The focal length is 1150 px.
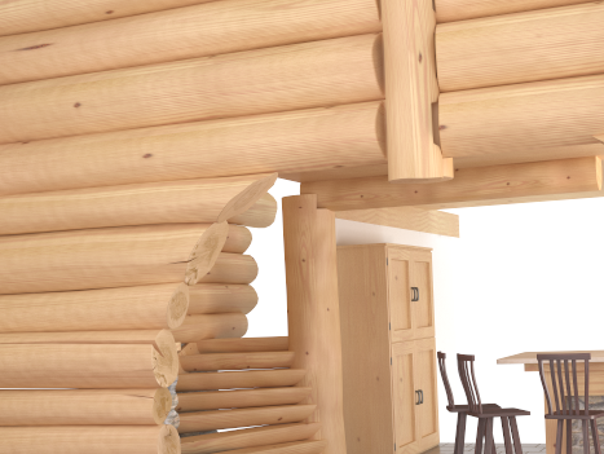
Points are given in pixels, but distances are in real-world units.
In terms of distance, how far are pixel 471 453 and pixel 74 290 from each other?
5671 millimetres

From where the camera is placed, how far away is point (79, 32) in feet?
30.1

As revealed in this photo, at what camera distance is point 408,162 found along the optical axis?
7.92 m

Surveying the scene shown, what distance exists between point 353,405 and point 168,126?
4778mm

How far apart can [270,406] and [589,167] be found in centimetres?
388

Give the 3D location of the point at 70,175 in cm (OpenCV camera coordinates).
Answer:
(-183, -41, 907)

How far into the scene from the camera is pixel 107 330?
9.06 metres

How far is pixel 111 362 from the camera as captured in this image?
8770mm

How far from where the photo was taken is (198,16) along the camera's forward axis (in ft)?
28.8

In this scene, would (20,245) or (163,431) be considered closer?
(163,431)

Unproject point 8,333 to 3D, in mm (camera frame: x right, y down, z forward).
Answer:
(-2427, 874, 9386)

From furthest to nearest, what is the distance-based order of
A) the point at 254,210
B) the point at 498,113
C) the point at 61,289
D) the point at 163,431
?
the point at 254,210 > the point at 61,289 > the point at 163,431 > the point at 498,113

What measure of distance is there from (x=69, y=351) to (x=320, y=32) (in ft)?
10.2

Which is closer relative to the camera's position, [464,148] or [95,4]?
[464,148]

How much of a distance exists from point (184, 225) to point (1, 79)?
6.80 feet

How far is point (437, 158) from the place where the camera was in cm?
799

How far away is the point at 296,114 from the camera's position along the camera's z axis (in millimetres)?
8414

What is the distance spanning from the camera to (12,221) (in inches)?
366

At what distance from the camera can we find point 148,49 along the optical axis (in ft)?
29.3

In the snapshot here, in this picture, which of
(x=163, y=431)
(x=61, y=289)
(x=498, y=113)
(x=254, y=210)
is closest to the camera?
(x=498, y=113)

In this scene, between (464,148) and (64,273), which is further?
(64,273)

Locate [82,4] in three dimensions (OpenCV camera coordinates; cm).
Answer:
(-173, -174, 915)

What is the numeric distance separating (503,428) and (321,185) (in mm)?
3650
